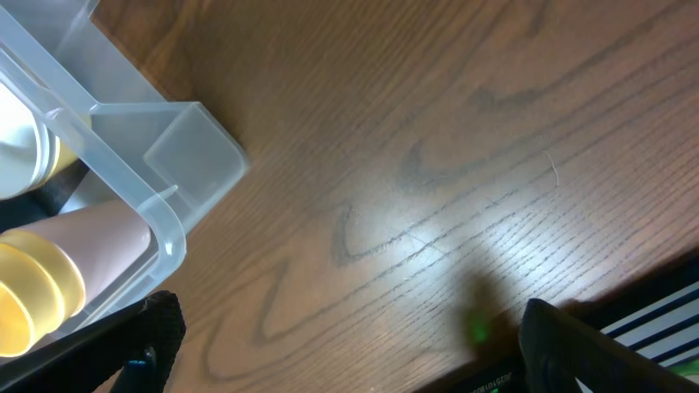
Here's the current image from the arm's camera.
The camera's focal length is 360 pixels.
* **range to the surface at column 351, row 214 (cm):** 29.8
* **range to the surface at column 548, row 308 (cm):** 8.4
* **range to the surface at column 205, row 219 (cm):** 32.4
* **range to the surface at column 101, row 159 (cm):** 15.5
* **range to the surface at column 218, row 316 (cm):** 36.4
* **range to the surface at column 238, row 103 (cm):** 27.9
